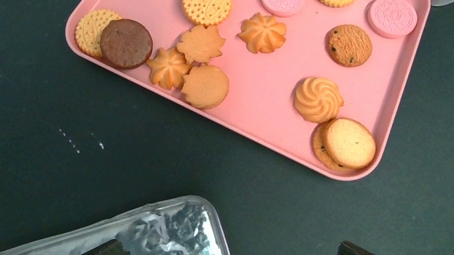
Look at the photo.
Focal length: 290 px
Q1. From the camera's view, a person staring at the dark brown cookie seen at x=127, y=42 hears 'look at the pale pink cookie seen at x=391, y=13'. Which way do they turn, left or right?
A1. right

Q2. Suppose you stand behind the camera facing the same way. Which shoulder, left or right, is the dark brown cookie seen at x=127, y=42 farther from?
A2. right

